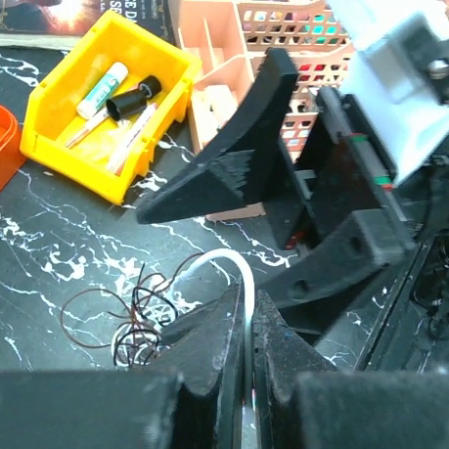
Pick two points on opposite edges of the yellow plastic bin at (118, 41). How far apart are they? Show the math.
Real size ≈ 18.4 cm
Opposite edges: (69, 176), (147, 31)
Size in pixels = √((147 − 69)² + (176 − 31)²) = 165 px
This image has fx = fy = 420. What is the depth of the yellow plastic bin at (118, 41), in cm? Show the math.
Distance = focal length × real size ÷ size in pixels = 420 × 18.4 ÷ 165 = 46.8 cm
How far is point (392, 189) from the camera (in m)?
0.167
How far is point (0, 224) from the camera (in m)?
0.441
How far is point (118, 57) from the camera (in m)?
0.512
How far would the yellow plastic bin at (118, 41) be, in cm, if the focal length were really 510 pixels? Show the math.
Distance = focal length × real size ÷ size in pixels = 510 × 18.4 ÷ 165 = 56.9 cm
